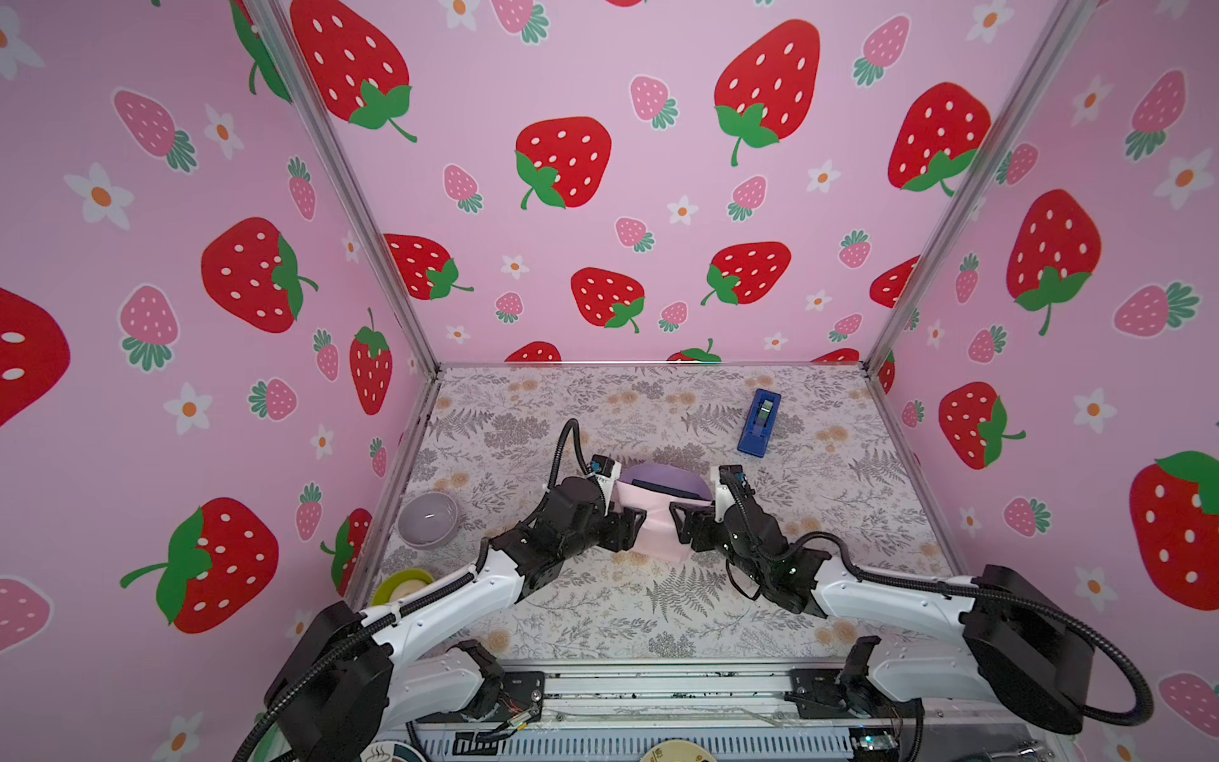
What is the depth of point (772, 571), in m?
0.645
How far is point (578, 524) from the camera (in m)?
0.650
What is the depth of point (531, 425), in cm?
111.9
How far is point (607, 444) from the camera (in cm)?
108.3
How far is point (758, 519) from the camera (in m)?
0.635
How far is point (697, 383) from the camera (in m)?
1.207
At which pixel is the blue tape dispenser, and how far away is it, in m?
(759, 424), 1.045 m
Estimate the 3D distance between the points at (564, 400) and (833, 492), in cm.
66.2
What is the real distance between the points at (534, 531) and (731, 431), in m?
0.604
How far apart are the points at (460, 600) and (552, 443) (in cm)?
58.7
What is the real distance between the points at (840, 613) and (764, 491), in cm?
42.5
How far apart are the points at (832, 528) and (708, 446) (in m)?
0.310
